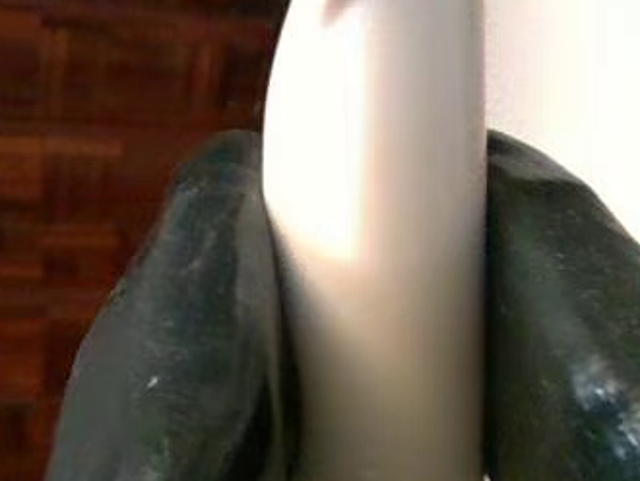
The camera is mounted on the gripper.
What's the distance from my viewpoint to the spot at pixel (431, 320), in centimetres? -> The spot at pixel (431, 320) has a depth from the camera of 7.0 cm.
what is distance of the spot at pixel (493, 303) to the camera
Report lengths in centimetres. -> In this image, the depth of the spot at pixel (493, 303) is roughly 7.2 cm.
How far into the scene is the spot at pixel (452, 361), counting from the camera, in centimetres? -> The spot at pixel (452, 361) has a depth from the camera of 7.2 cm.
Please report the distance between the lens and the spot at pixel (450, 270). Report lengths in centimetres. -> From the lens, the spot at pixel (450, 270) is about 7.0 cm away.
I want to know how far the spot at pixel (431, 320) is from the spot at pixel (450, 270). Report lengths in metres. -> As the crow flies, the spot at pixel (431, 320) to the spot at pixel (450, 270) is 0.005 m.
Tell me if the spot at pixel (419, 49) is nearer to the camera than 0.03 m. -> no
